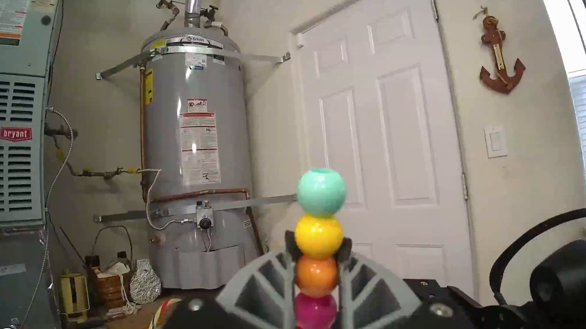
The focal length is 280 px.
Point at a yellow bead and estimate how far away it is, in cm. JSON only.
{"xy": [319, 236], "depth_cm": 9.2}
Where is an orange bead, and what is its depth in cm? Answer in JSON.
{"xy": [314, 276], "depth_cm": 9.8}
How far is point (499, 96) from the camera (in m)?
0.98
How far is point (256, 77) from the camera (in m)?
1.85
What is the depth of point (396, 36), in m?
1.28
